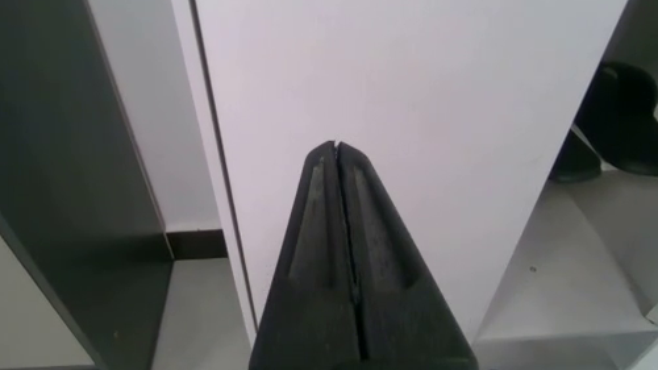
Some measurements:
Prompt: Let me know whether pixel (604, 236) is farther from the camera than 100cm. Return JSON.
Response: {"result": false}

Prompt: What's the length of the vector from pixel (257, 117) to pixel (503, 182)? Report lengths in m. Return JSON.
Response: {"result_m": 0.20}

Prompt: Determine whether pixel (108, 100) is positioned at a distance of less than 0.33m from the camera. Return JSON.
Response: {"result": false}

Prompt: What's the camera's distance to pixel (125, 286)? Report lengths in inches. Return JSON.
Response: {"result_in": 22}

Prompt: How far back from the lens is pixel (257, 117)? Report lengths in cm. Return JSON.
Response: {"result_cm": 28}

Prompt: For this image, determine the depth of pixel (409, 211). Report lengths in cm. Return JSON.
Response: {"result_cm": 35}

